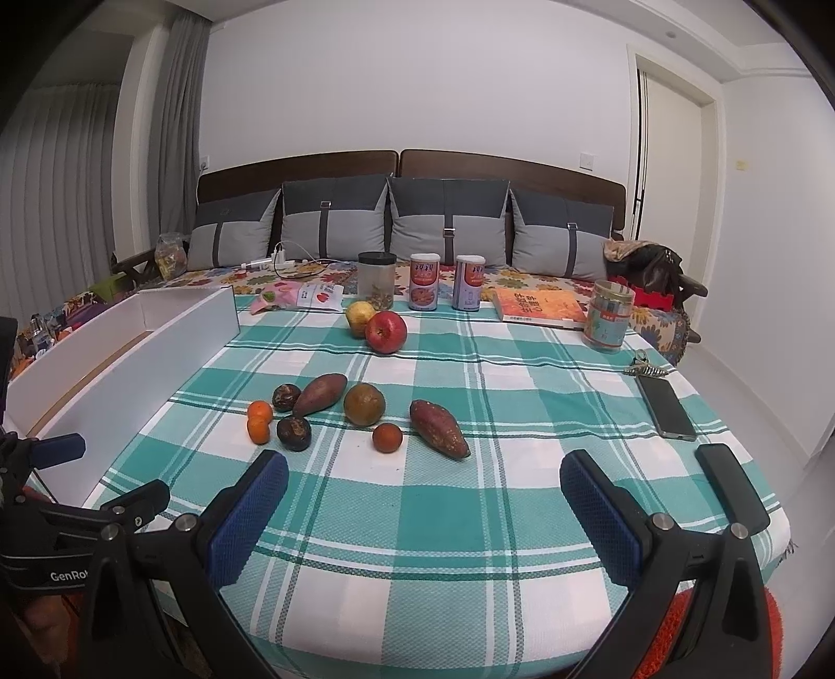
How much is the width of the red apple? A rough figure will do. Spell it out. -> Seven centimetres
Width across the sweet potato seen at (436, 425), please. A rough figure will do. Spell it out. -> Four centimetres
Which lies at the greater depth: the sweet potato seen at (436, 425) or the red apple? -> The red apple
